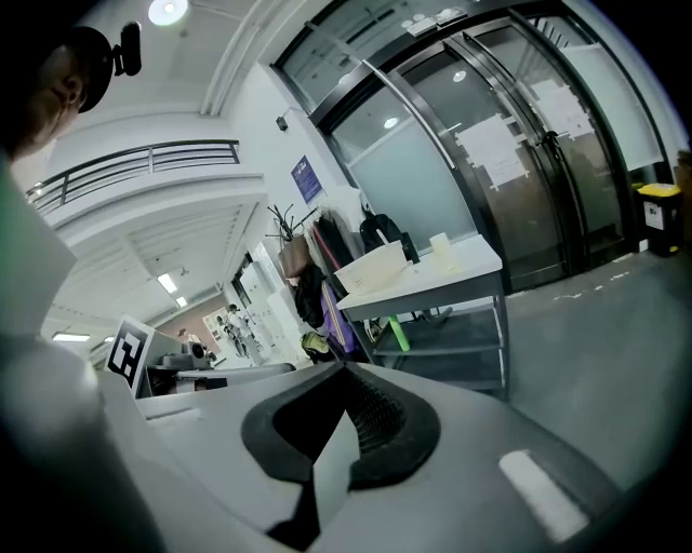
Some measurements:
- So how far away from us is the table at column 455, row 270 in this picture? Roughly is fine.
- ~48 centimetres
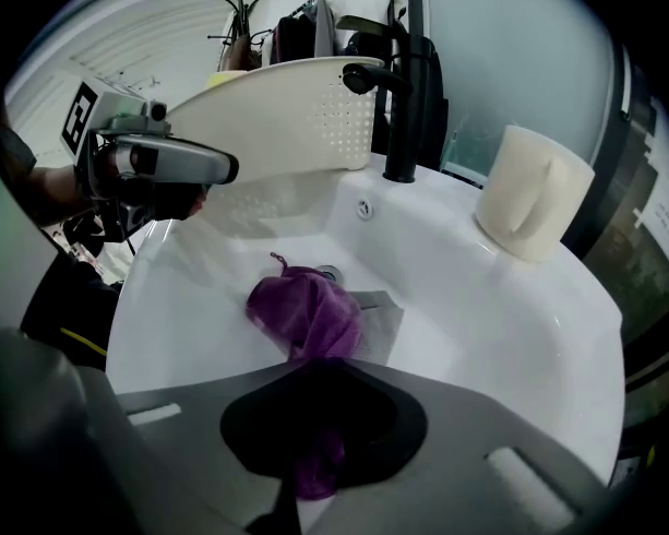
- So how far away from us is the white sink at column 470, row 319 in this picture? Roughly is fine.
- ~13 centimetres
